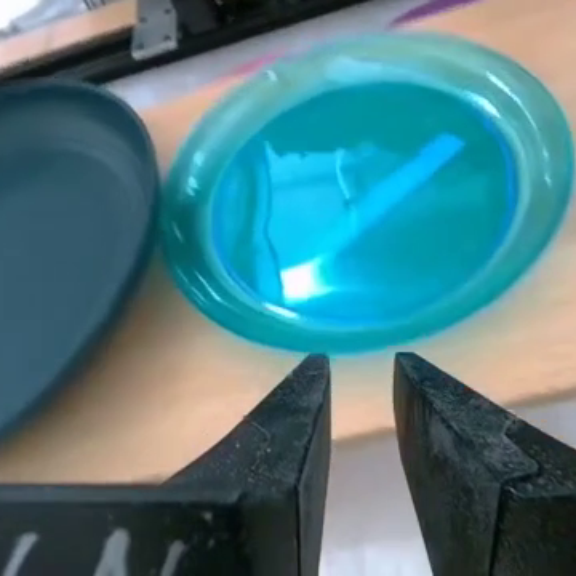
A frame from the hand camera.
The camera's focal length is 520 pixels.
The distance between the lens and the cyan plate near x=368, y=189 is 0.212 m.
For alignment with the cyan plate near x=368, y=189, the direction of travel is right.
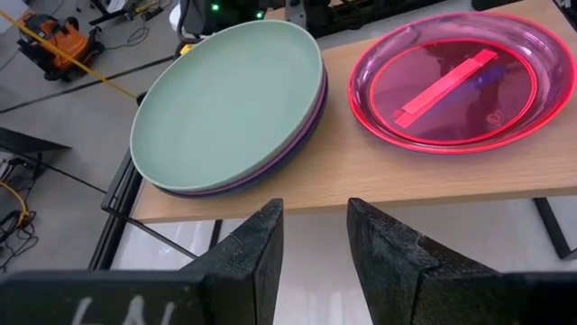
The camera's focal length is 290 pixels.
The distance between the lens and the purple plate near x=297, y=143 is 0.237 m.
